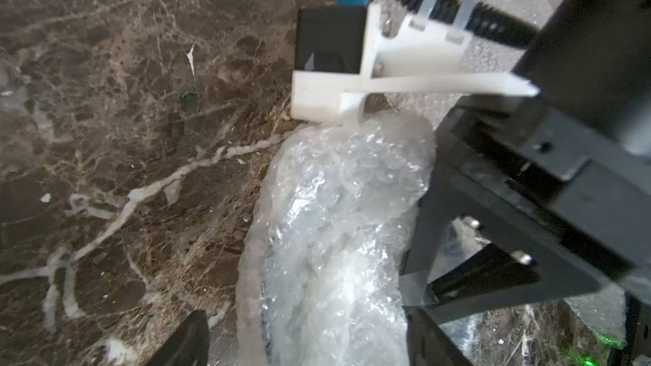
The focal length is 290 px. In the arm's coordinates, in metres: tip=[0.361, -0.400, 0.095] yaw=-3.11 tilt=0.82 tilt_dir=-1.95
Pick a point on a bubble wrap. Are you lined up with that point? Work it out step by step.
Bubble wrap: at (321, 315)
Where the gripper would land if lowered vertically: (283, 312)
Offset right in the picture ≈ 0.018 m
Offset up in the picture ≈ -0.003 m
Picture right, in the arm's axes = (cos(yaw), sin(yaw)) = (cos(-3.11), sin(-3.11)) = (-1.000, -0.032)
Picture up, in the arm's axes = (-sin(yaw), cos(yaw)) = (0.032, -1.000)
Move = offset right × picture right + offset up × picture up = 0.018 × (-1.000, -0.032) + (-0.003) × (0.032, -1.000) = (-0.018, 0.002) m
New position = tip + move = (0.361, -0.400) + (-0.018, 0.002) = (0.343, -0.398) m
Length of the move = √((-0.018)² + 0.002²) = 0.018 m
Lined up (within 0.02 m)? 0.018 < 0.02, so yes
